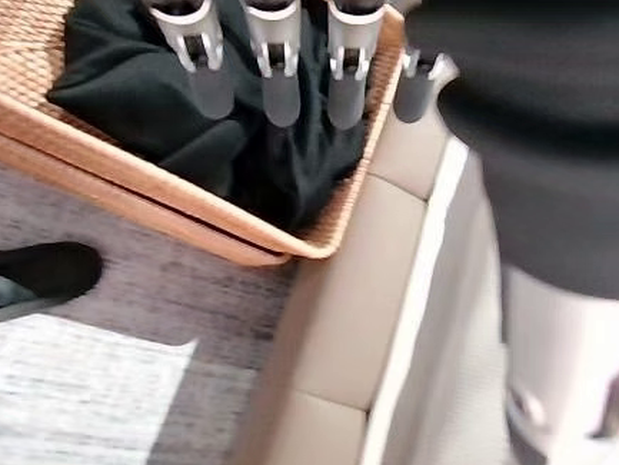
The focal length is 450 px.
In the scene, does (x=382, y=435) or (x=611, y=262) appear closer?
(x=611, y=262)

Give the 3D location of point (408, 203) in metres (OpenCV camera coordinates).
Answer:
(0.106, -0.030, 0.469)

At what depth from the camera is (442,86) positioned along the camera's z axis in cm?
8.0

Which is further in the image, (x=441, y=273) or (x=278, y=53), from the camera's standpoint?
(x=441, y=273)

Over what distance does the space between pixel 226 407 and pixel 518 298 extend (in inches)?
23.08

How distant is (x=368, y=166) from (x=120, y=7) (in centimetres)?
28.8

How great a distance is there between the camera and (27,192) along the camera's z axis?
1.773 ft

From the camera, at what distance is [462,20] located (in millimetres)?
63

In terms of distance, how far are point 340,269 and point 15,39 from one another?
0.38 meters

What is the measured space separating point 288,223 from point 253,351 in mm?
247

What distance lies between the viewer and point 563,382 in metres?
0.11

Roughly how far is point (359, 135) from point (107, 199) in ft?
0.97

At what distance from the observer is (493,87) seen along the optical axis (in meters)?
0.07

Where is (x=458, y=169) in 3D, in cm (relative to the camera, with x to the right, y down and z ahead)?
(16.7, -7.0, 49.3)

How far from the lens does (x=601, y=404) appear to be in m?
0.12

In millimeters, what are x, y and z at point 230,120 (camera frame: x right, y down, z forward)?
(-78, -112, 458)

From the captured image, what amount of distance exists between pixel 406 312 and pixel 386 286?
32 mm

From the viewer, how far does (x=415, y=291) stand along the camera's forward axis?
0.44 meters

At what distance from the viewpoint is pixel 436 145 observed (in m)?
0.49

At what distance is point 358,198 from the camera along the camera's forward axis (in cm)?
46.6

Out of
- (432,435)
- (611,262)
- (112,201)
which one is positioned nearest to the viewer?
(611,262)

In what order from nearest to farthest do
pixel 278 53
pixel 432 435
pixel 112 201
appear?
pixel 278 53
pixel 432 435
pixel 112 201
